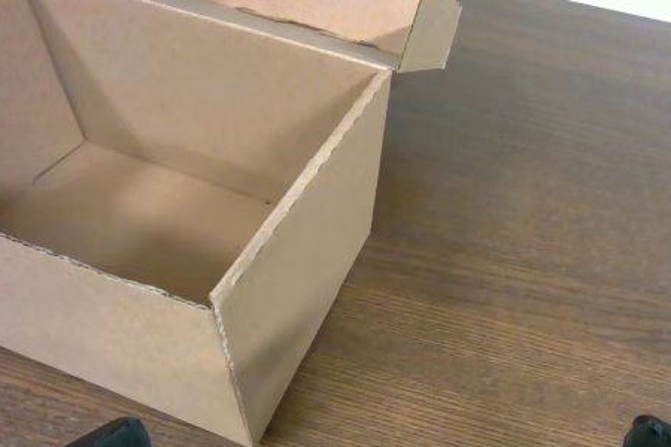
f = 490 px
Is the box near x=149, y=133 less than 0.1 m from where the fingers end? no
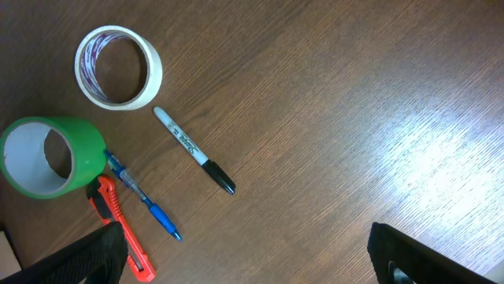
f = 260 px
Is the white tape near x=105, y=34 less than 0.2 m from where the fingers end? no
